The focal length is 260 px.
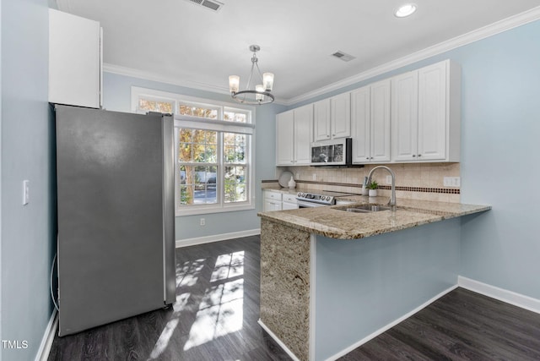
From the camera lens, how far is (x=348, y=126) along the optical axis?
3.73 meters

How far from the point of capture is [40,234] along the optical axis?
175 cm

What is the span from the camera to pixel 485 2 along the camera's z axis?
222cm

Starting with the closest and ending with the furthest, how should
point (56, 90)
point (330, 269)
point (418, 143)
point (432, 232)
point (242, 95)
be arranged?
point (330, 269), point (56, 90), point (432, 232), point (418, 143), point (242, 95)

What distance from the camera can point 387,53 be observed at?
10.5 ft

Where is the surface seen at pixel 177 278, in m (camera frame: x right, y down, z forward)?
(-1.08, 1.14, 3.03)

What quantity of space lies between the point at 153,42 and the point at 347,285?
126 inches

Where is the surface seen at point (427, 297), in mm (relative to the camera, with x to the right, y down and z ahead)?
(1473, 1090, 2424)

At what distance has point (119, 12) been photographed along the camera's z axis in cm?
241

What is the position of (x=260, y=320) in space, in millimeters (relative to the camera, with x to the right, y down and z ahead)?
(-80, 1150, 2125)

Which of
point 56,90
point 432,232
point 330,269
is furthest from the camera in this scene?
point 432,232

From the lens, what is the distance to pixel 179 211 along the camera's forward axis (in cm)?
420

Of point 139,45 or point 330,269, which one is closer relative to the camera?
point 330,269

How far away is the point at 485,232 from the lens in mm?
2684

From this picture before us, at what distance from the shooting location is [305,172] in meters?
5.13

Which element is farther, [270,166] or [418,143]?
[270,166]

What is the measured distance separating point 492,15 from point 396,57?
100 centimetres

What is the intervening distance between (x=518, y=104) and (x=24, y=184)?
3.86 meters

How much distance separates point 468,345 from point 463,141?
6.42ft

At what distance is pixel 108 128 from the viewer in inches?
82.1

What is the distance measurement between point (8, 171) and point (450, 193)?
144 inches

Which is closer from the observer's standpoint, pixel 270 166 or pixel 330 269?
pixel 330 269

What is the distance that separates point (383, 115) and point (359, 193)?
1.27 metres
